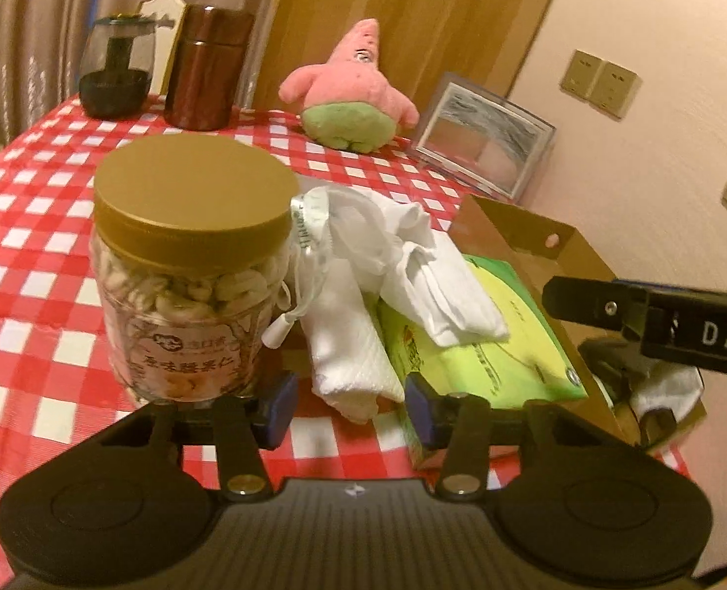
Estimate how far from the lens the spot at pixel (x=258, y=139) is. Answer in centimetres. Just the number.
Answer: 49.1
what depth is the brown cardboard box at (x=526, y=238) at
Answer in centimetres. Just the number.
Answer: 46.8
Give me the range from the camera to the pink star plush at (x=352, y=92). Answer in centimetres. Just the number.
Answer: 47.9
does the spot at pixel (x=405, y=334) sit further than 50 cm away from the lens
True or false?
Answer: False.
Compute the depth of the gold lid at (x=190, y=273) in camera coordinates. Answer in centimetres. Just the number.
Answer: 12.2
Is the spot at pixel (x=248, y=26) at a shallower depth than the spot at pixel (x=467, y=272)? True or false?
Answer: False.
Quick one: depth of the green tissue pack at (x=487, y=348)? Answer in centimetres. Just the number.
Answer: 18.5
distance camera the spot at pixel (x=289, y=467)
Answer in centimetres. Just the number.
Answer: 18.9
